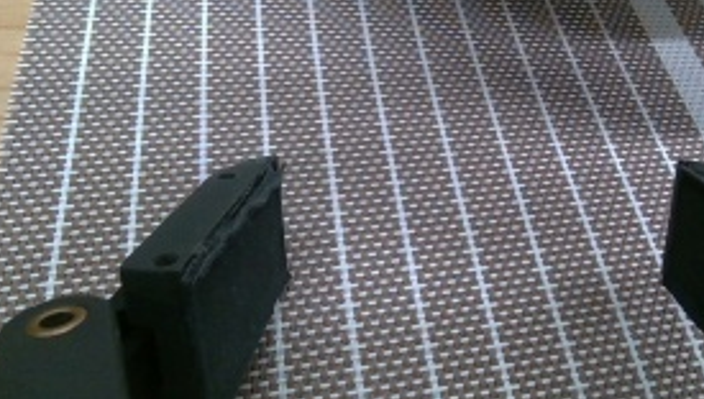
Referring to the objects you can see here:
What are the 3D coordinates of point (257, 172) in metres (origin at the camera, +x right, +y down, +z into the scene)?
(-0.014, -0.004, 0.086)

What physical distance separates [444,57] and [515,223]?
1.82 inches

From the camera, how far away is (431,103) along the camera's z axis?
12.6 centimetres

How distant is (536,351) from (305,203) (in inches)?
2.07

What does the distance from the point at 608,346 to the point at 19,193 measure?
4.54 inches

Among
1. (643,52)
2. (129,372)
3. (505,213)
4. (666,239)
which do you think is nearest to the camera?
(129,372)

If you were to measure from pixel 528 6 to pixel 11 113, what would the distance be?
12.3 cm

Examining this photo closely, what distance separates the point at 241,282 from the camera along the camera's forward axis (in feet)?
0.249

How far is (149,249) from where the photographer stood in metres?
0.068

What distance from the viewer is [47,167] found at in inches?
4.61

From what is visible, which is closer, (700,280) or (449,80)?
(700,280)

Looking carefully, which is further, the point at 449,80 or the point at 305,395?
the point at 449,80

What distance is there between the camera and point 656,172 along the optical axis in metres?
0.117

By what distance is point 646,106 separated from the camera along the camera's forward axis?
126 mm

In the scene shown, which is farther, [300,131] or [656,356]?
[300,131]

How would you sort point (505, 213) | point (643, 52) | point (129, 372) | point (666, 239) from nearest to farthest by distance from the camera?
point (129, 372)
point (666, 239)
point (505, 213)
point (643, 52)

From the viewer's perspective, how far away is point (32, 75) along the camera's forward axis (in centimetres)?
12.8

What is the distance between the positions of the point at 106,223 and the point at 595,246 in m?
0.096

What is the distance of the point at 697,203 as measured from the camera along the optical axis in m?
0.079

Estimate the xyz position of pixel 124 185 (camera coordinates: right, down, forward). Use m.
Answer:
(-0.044, -0.003, 0.115)

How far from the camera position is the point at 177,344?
66 millimetres

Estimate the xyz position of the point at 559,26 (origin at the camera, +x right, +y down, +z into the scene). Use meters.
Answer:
(0.055, -0.046, 0.138)
